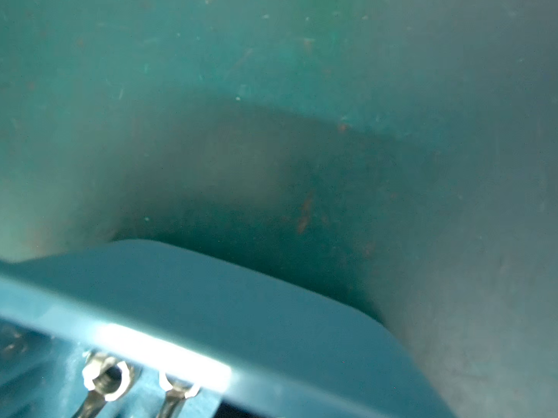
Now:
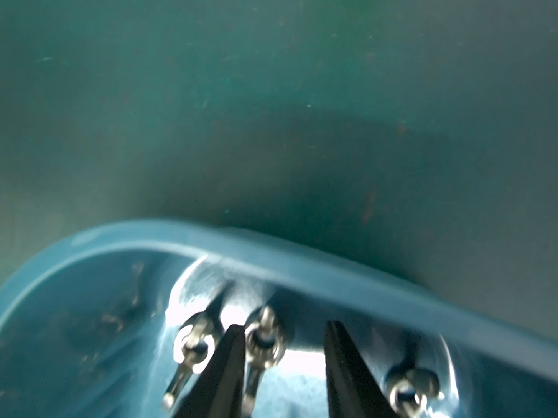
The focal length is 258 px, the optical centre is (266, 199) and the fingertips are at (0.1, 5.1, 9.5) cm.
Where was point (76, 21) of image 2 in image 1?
out of view
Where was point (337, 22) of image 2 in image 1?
[271, 1]
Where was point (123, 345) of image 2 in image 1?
[28, 369]
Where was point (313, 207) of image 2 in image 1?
[243, 215]
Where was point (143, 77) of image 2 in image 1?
[50, 62]
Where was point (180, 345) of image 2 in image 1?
[87, 376]
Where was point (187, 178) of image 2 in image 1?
[102, 181]
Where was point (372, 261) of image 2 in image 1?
[306, 279]
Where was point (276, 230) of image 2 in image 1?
[201, 243]
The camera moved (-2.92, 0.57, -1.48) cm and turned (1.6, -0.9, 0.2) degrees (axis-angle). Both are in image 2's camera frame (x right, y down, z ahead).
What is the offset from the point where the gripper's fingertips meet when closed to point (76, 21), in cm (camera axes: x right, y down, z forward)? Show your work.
Match in image 1: out of view, so can't triangulate
Estimated depth ≈ 13.1 cm
Right of the camera ≈ -9.7 cm
Down from the camera ≈ -8.4 cm
From the fingertips = (right, down, depth) - fingertips = (-9.7, -8.4, 13.1) - (0.1, 5.1, 9.5) = (-9.8, -13.5, 3.6) cm
Is that point where the fingertips would close? no
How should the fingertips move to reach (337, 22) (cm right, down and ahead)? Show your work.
Match in image 1: (271, 1)
Lens distortion: small
With the camera's turn undone = (271, 1) rotated by (-1.6, 0.9, -0.2) degrees = (274, 12)
Shift in x = 274 - 337 = -63 px
Pixels from centre = 274 - 266 = 8 px
Depth = (focal length * move right - pixels from centre * move ahead) / shift = (258 * (-2.92) - 8 * (-1.48)) / (-63) = (-753.36 - (-11.84)) / (-63) = -741.52 / (-63) = 11.8 cm
Right of the camera ≈ 3.2 cm
Down from the camera ≈ -7.5 cm
From the fingertips = (right, down, depth) - fingertips = (3.2, -7.5, 11.8) - (0.1, 5.1, 9.5) = (3.1, -12.6, 2.3) cm
Is that point where the fingertips would close? no
